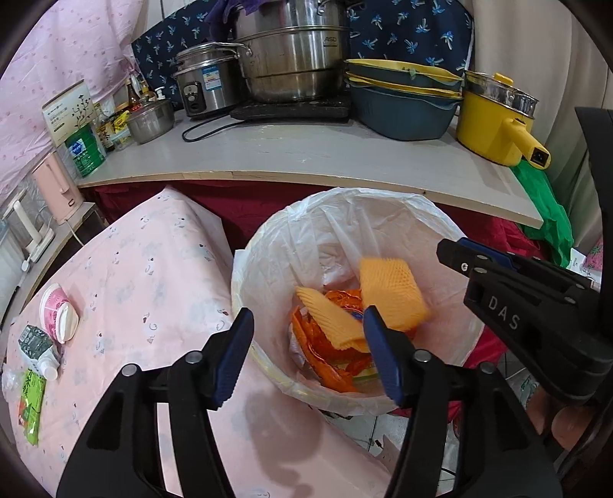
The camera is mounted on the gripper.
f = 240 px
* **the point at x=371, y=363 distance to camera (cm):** 30.7
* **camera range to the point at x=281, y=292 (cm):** 31.4
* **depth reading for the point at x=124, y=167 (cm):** 48.5
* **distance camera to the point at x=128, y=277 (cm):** 25.3
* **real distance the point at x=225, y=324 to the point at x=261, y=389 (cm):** 6.8
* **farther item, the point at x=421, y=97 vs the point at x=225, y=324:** point at x=421, y=97
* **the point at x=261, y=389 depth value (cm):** 15.9
